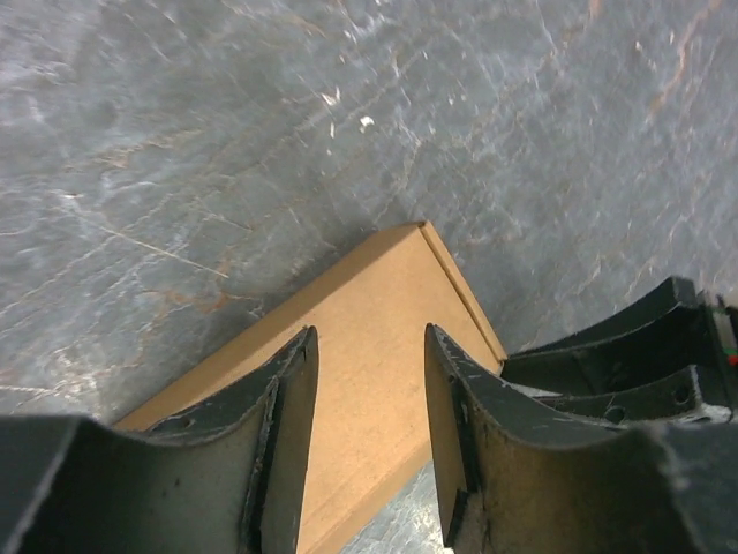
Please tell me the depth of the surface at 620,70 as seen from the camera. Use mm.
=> Roughly 365 mm
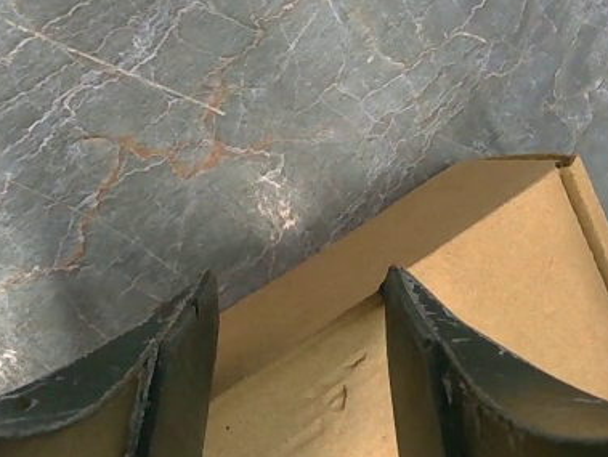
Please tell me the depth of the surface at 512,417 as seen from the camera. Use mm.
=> Roughly 65 mm
